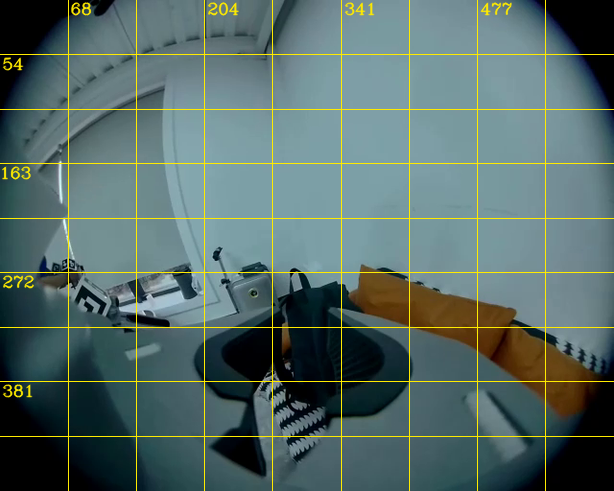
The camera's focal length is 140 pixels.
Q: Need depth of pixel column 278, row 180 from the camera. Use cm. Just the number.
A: 123.5
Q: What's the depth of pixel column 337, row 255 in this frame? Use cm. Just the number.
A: 102.6
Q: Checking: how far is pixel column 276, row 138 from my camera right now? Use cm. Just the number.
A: 114.2
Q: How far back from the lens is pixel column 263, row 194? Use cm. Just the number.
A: 121.0
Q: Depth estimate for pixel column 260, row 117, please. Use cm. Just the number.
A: 104.1
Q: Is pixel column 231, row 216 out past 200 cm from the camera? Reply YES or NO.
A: NO
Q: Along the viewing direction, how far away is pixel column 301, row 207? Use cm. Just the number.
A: 129.9
